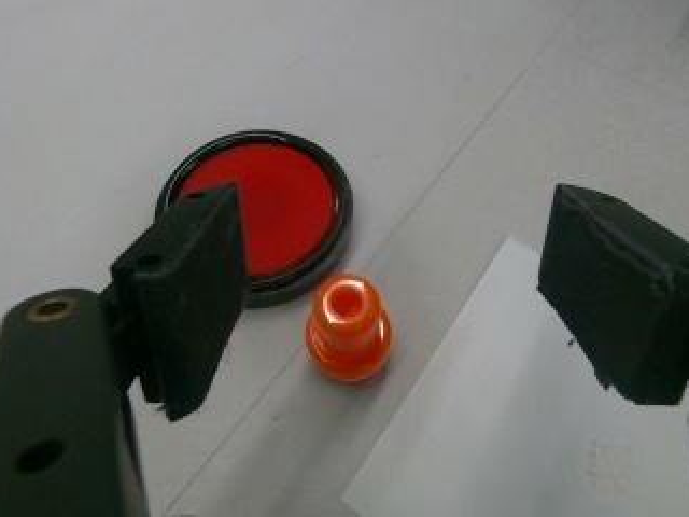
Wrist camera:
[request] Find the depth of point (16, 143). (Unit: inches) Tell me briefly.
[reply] The z-distance from the camera to point (16, 143) is 7.7 inches.
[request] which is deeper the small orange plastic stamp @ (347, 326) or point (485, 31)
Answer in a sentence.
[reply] Between the small orange plastic stamp @ (347, 326) and point (485, 31), the one lying at greater depth is point (485, 31).
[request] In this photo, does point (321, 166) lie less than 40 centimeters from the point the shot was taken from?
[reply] Yes.
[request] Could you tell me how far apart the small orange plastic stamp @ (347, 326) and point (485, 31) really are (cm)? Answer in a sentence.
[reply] The small orange plastic stamp @ (347, 326) and point (485, 31) sit about 17.9 centimeters from each other.
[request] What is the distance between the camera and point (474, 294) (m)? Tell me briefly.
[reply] The camera is separated from point (474, 294) by 0.159 meters.
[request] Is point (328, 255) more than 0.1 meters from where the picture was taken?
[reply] Yes.
